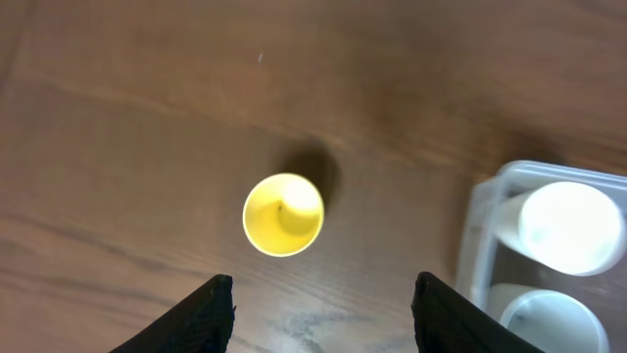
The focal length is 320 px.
- side shift to align with the yellow cup at (284,206) (centimeters): 4 left
- gripper advance to level with the yellow cup at (284,206) (centimeters): 25
